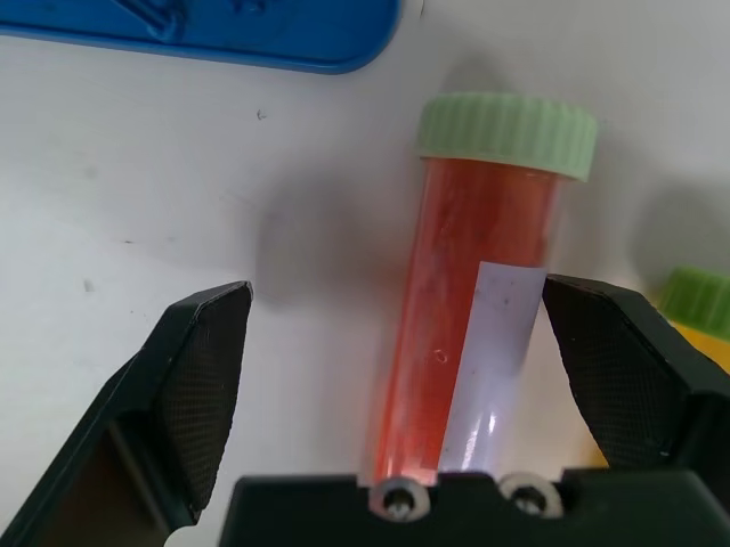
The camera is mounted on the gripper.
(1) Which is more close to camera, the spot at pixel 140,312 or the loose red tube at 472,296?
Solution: The loose red tube at 472,296.
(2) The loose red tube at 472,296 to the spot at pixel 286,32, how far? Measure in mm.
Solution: 72 mm.
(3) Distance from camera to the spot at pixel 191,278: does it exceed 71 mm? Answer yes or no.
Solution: Yes.
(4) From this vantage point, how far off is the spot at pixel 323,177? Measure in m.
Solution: 0.111 m.
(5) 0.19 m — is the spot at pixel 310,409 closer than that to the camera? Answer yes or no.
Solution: Yes.
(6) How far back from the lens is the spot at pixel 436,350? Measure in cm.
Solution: 9.1 cm.
